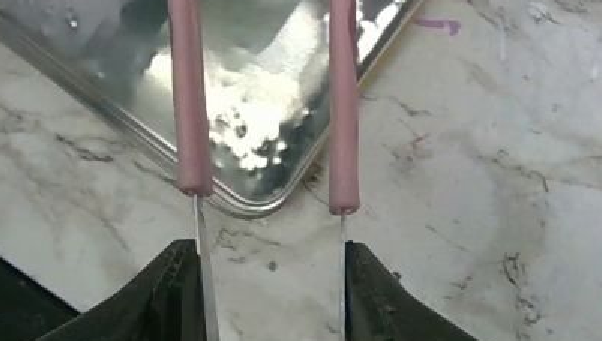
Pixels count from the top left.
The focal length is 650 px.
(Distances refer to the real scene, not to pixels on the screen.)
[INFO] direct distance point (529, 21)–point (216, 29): 12.7 cm
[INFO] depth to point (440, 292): 26.8 cm
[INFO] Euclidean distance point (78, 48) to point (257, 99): 8.7 cm
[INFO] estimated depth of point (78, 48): 29.3 cm
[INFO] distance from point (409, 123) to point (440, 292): 7.0 cm
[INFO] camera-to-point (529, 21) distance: 25.4 cm
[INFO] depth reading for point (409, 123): 26.7 cm
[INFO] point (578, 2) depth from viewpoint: 25.0 cm
